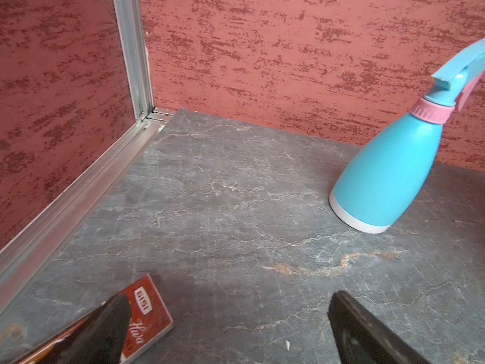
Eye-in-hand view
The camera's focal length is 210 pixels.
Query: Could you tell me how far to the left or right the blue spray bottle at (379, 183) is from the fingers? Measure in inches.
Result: 6.7 inches right
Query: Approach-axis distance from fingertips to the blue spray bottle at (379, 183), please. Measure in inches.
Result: 5.9 inches
